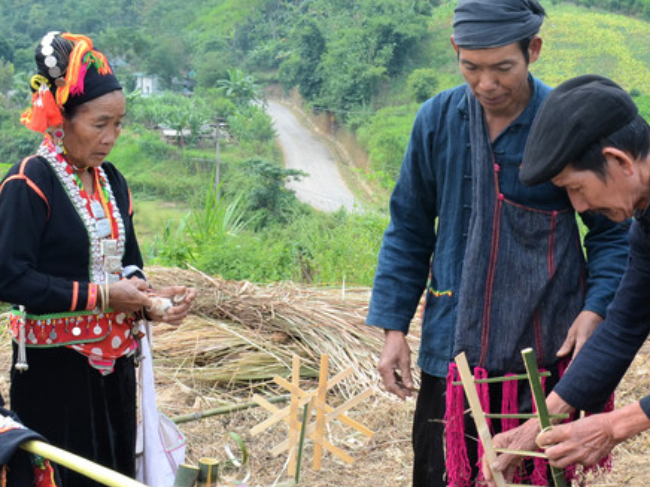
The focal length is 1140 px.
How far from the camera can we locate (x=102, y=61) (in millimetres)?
3182

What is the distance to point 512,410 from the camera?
118 inches

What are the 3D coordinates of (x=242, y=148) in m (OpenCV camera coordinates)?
(-2.69, -3.11, 37.68)

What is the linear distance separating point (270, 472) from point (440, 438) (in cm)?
235

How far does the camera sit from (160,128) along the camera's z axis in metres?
39.3

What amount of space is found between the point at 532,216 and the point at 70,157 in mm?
1277

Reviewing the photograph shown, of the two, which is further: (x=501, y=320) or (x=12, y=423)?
(x=501, y=320)

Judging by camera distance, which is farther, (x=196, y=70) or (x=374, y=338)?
(x=196, y=70)

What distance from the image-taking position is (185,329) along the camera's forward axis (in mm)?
6762

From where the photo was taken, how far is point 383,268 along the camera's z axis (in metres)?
3.29

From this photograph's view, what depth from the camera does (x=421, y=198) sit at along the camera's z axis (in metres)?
3.22

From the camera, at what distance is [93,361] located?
3.22m

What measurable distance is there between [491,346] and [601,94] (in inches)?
38.5

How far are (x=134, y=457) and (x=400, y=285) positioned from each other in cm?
91

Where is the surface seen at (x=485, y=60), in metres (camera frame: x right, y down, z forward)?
(0.40, -0.46, 2.88)

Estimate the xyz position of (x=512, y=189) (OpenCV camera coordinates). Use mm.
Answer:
(490, -140, 2984)

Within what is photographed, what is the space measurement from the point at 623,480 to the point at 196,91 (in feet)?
137

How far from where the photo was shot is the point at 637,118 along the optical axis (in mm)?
2260

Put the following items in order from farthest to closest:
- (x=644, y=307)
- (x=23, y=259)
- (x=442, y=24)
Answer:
(x=442, y=24) > (x=23, y=259) > (x=644, y=307)

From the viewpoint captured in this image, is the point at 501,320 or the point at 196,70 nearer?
the point at 501,320

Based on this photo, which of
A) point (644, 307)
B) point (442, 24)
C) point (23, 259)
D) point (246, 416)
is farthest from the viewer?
point (442, 24)

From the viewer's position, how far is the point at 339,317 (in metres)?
6.75

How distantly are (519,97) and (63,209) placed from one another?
1.27 metres
